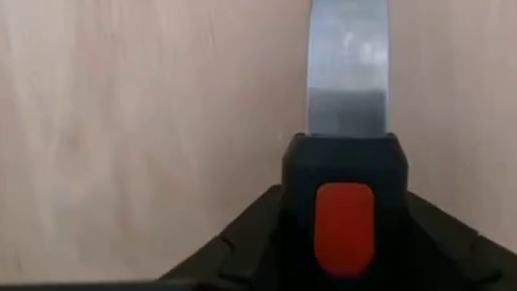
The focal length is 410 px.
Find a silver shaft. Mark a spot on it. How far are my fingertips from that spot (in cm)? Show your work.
Where the fingertips would meet: pixel (338, 206), depth: about 11.0 cm
Silver shaft: pixel (349, 30), depth: about 8.8 cm
Forward = object depth - fingertip depth = 8.8 - 11.0 = -2.2 cm
Right of the fingertips: about 0.0 cm
Down from the fingertips: about -4.2 cm
Straight-line distance = sqrt(forward^2 + right^2 + down^2) = sqrt((-2.2)^2 + 0.0^2 + (-4.2)^2) = 4.7 cm
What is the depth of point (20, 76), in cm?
10.6
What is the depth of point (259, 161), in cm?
11.0
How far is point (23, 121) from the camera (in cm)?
10.7
